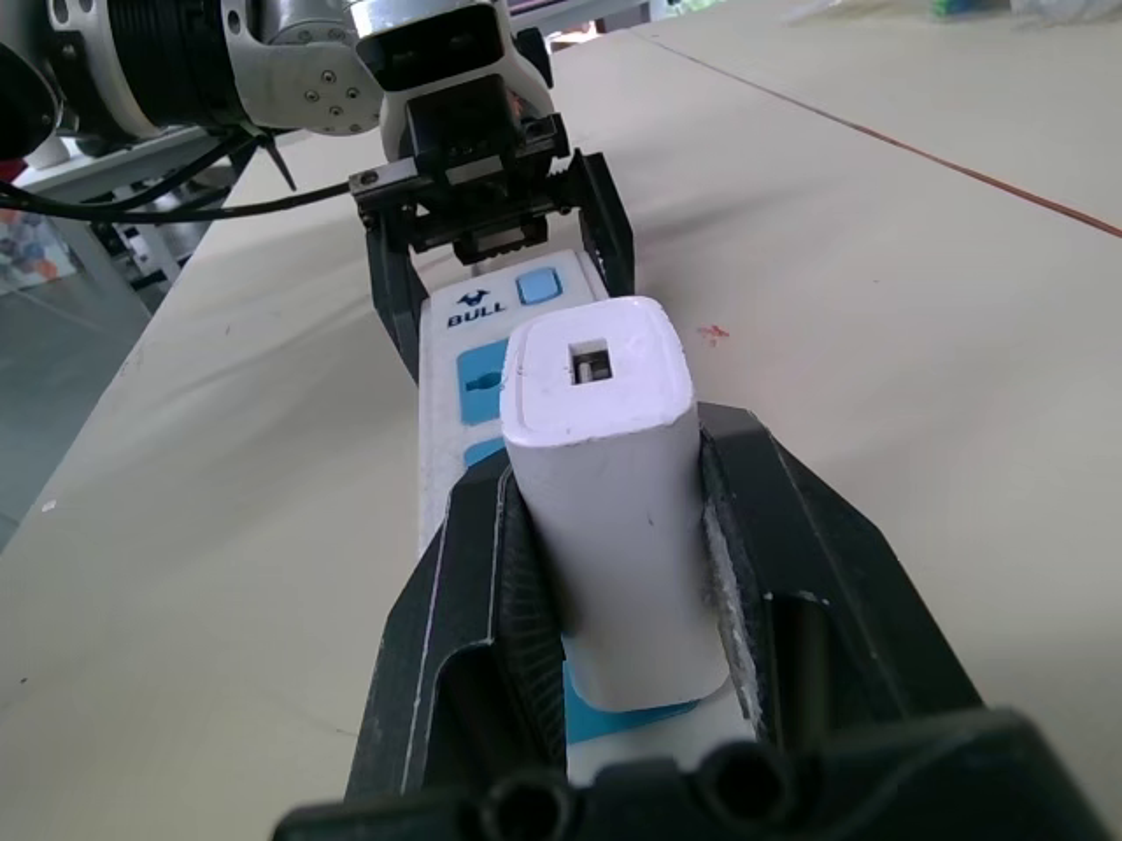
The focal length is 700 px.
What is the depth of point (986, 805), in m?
0.045
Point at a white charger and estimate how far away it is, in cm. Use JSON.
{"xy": [598, 410], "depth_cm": 7.6}
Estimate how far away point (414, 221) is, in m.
0.232
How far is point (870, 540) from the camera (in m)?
0.065
